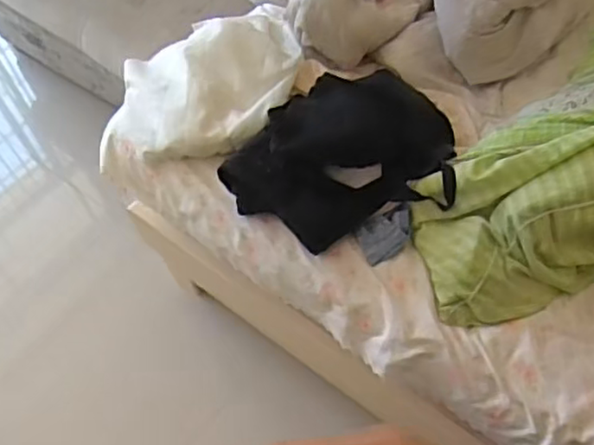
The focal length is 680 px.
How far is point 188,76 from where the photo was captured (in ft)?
3.49

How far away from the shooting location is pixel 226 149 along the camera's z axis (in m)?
1.02

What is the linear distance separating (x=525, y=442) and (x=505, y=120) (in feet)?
1.56

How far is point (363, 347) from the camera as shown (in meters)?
0.92

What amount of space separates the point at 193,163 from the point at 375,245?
31.5cm

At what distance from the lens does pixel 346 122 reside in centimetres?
94.8

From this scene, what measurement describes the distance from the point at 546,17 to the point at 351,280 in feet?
1.90

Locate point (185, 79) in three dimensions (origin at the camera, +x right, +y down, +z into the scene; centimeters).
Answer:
(-17.4, -22.4, 106.3)

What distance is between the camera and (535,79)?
1.09 m

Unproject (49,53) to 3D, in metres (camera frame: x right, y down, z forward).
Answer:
(-0.645, -0.443, 1.795)

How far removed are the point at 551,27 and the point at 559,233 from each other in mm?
448

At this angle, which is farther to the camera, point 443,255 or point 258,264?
point 258,264

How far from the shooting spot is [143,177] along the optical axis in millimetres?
1074

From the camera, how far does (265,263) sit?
0.98 meters

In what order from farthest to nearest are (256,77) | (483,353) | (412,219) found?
(256,77)
(412,219)
(483,353)

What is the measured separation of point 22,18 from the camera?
5.332 ft

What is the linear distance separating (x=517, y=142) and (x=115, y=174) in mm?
618

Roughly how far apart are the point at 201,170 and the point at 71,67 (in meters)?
0.96

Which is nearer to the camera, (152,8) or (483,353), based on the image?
(483,353)

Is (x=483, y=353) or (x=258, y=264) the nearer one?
(x=483, y=353)

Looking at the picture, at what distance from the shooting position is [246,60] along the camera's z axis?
1.10 meters

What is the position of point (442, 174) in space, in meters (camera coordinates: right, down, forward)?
(0.195, -0.064, 0.902)

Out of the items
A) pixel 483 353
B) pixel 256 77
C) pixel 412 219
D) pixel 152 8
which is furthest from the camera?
pixel 152 8
